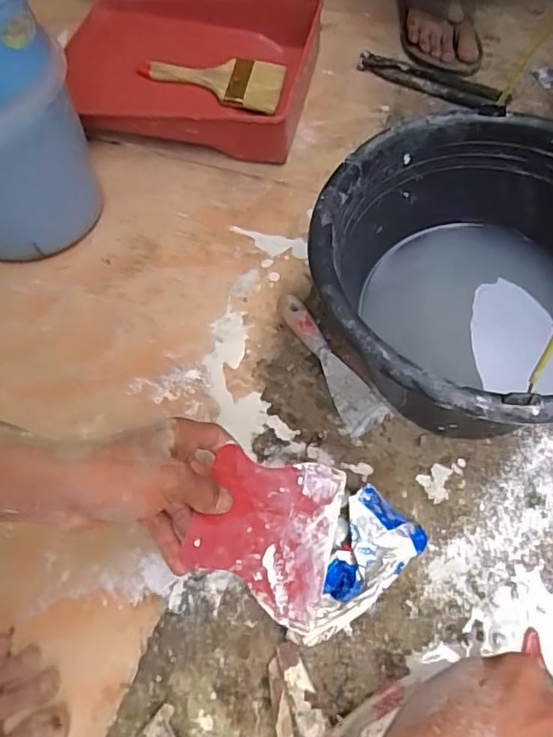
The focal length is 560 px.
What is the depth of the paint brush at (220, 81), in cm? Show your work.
Edges: (140, 67), (279, 99)
Physical size parallel to the image plane ≈ 20.2 cm
Apparent size = √((279 − 140)² + (99 − 67)²) = 143 px
Depth = focal length × physical size / apparent size = 560 × 20.2 / 143 = 79.1 cm
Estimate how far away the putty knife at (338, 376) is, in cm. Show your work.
Edges: (280, 304), (379, 425)
Physical size parallel to the image plane ≈ 16.1 cm
Apparent size = √((379 − 280)² + (425 − 304)²) = 156 px
Depth = focal length × physical size / apparent size = 560 × 16.1 / 156 = 57.8 cm
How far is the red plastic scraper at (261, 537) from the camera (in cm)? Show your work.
Edges: (325, 465), (285, 627)
Physical size parallel to the image plane ≈ 12.8 cm
Apparent size = √((325 − 285)² + (627 − 465)²) = 167 px
Depth = focal length × physical size / apparent size = 560 × 12.8 / 167 = 42.9 cm
